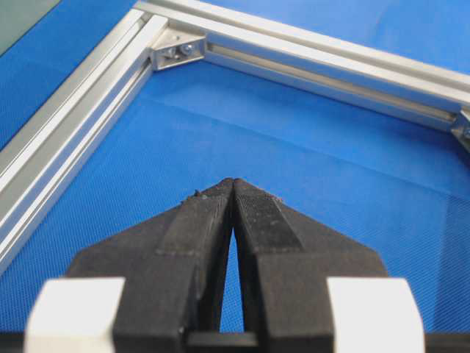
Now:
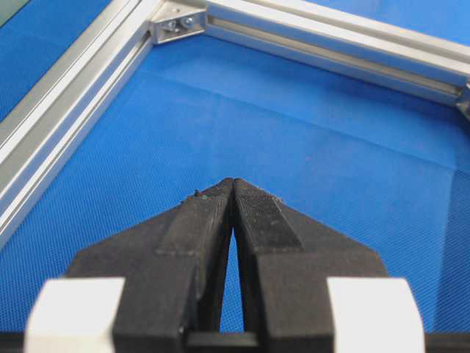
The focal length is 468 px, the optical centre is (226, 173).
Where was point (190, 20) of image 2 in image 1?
[190, 47]
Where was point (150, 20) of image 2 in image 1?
[150, 47]
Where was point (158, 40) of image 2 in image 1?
[159, 67]
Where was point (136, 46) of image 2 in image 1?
[136, 73]
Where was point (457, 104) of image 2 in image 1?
[452, 130]
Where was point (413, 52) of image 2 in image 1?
[407, 79]
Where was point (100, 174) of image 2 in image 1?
[101, 198]
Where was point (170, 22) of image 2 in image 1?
[169, 49]
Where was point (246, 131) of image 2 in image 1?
[244, 156]
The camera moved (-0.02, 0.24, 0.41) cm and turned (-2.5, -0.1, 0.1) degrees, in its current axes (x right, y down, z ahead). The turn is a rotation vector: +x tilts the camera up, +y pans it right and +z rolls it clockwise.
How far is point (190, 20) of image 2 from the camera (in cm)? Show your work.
In image 1: (190, 47)
Lens distortion: small
With the camera's turn undone = (190, 47) rotated by (2.5, 0.1, -0.1) degrees = (190, 25)
Shift in y = 25 - 20 = 5 px, too small to triangulate
Estimated depth ≈ 32.3 cm
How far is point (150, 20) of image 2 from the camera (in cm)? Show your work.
In image 1: (150, 47)
Lens distortion: small
With the camera's turn undone = (150, 47) rotated by (2.5, 0.1, -0.1) degrees = (150, 25)
Shift in y = 25 - 20 = 5 px, too small to triangulate
Estimated depth ≈ 31.5 cm
